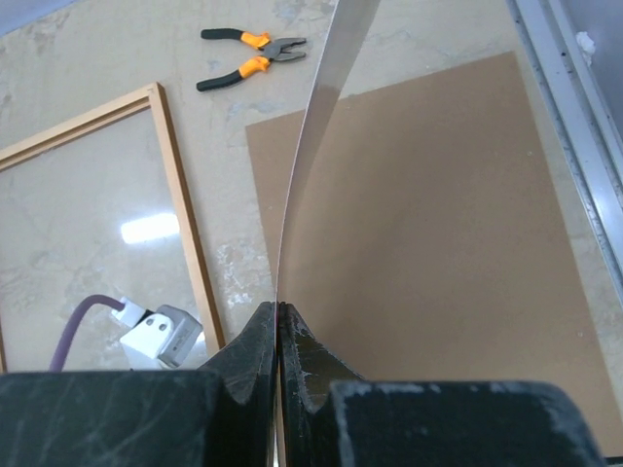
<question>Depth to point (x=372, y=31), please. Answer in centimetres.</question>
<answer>Approx. 49.5 centimetres.</answer>
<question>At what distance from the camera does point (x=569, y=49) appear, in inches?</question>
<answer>Approx. 18.6 inches.</answer>
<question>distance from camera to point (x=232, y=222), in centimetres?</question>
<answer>Approx. 49.9 centimetres.</answer>
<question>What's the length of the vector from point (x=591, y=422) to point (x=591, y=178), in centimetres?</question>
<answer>Approx. 24.0 centimetres.</answer>
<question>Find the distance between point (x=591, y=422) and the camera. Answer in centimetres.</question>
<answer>Approx. 40.6 centimetres.</answer>
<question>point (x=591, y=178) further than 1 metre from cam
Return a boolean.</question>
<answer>False</answer>
